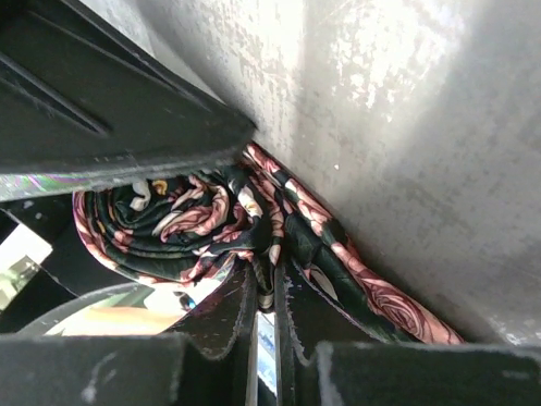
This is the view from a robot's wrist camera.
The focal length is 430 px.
Give the 3D distance separating the spot at pixel (x=225, y=177) and the spot at pixel (x=176, y=117).
[a] 0.4 inches
[b] 0.6 inches
[c] 1.1 inches
[c]

From the camera's viewpoint, is the spot at pixel (x=10, y=61) closer in than the spot at pixel (x=225, y=177)?
[a] Yes
[b] No
[a]

distance camera the spot at pixel (x=98, y=158)
[a] 1.9 inches
[b] 0.9 inches
[c] 4.1 inches
[c]

Less than 2 inches between the lens and the spot at pixel (x=417, y=278)?
[a] Yes
[b] No
[b]

